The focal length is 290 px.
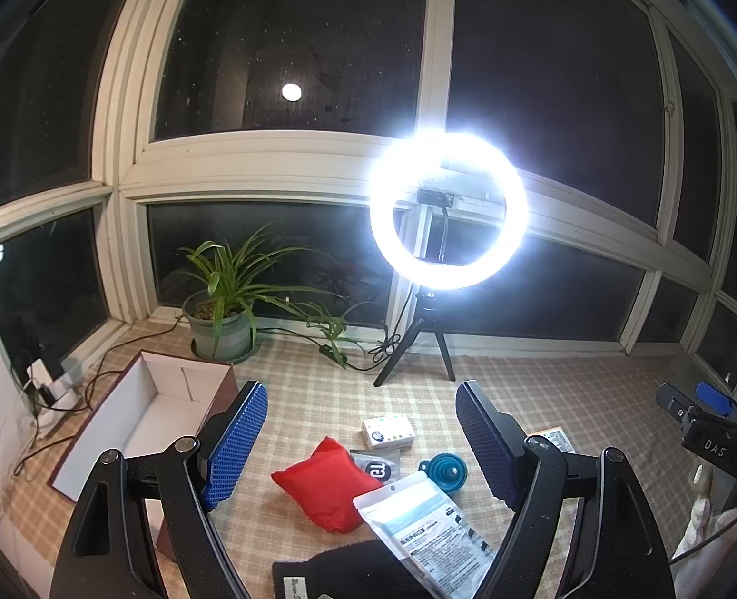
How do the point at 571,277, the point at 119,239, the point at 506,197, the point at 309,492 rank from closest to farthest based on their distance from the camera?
the point at 309,492
the point at 506,197
the point at 119,239
the point at 571,277

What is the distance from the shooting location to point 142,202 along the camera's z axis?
20.29 inches

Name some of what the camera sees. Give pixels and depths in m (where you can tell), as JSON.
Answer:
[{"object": "black cloth", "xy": [348, 575]}, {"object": "small white box", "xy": [387, 432], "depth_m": 0.426}, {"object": "teal funnel", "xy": [444, 470], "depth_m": 0.371}, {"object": "mask packet", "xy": [429, 527], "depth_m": 0.271}, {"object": "open box", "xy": [144, 418], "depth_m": 0.364}, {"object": "red pouch", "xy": [320, 485], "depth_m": 0.306}]

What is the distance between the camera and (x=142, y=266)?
587 mm

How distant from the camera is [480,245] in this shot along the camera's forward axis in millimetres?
602

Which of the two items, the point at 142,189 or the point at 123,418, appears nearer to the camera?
the point at 123,418

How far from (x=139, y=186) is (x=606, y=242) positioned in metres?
1.176

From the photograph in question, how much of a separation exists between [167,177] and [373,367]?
0.616 m

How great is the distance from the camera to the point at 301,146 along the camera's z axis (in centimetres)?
49.4

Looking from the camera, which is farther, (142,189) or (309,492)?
(142,189)

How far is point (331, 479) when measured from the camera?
31.4 cm

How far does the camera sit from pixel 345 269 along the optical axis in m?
0.656

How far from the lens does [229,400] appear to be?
382 millimetres

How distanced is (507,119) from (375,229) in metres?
0.403

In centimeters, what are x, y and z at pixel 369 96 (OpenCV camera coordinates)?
(0.5, -39.1, 46.5)

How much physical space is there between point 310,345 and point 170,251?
1.430 feet

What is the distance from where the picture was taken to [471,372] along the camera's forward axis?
0.641m

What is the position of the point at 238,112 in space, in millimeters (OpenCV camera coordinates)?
(-258, -377, 456)
